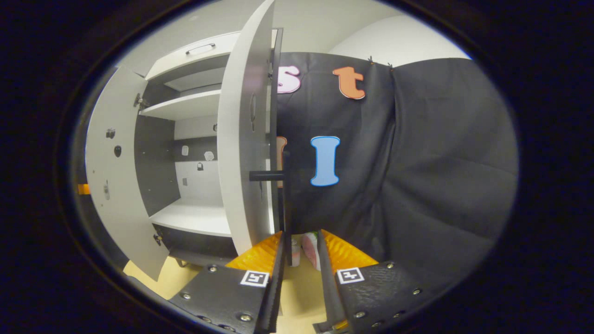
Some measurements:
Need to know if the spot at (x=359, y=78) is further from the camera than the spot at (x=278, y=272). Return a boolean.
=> True
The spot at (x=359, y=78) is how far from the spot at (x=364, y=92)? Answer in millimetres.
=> About 106 millimeters.
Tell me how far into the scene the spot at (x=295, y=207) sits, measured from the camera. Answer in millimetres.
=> About 712 millimeters.
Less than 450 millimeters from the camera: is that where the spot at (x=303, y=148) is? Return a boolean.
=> False
